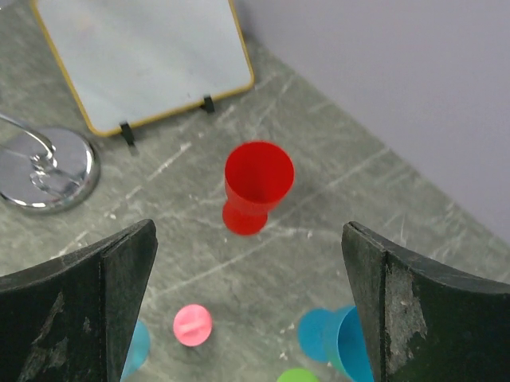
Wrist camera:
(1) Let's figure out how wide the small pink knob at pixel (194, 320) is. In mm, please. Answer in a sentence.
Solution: To grasp the small pink knob at pixel (194, 320), the gripper must open about 42 millimetres.
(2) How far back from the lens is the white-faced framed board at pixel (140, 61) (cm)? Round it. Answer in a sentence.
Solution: The z-distance from the camera to the white-faced framed board at pixel (140, 61) is 50 centimetres.
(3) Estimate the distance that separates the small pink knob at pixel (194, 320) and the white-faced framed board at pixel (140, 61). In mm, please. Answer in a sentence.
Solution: Taking depth into account, the small pink knob at pixel (194, 320) and the white-faced framed board at pixel (140, 61) are 406 millimetres apart.
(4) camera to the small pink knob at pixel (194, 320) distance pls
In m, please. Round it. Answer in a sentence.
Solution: The distance from the camera to the small pink knob at pixel (194, 320) is 0.33 metres.
